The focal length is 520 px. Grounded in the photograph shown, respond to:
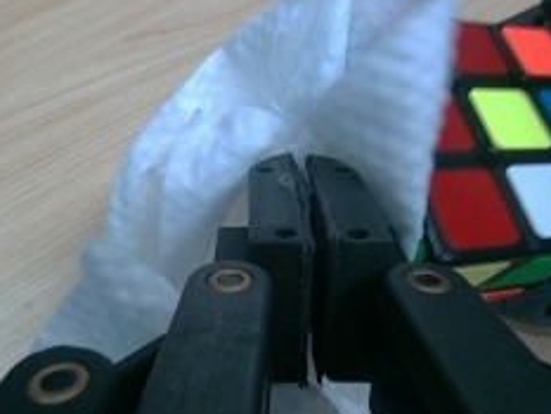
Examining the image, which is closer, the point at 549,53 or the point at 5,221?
the point at 549,53

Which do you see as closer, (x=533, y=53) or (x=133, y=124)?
(x=533, y=53)

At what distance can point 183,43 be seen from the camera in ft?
0.72

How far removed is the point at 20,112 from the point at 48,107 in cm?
1.1

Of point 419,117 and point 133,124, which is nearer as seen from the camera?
point 419,117

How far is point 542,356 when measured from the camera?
165 mm

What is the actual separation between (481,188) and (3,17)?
214mm

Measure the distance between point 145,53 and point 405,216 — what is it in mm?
165

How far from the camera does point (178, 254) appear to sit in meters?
0.12

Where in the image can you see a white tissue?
(282, 100)

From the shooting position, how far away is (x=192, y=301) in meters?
0.07

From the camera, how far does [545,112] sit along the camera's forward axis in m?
0.11

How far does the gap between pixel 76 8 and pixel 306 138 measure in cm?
17.3

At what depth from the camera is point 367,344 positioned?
0.07 m

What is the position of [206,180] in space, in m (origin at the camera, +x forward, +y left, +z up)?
(0.109, 0.015, 0.006)

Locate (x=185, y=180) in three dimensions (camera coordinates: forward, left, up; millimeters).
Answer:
(109, 19, 6)

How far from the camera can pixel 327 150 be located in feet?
0.31

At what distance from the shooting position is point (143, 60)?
21.1cm
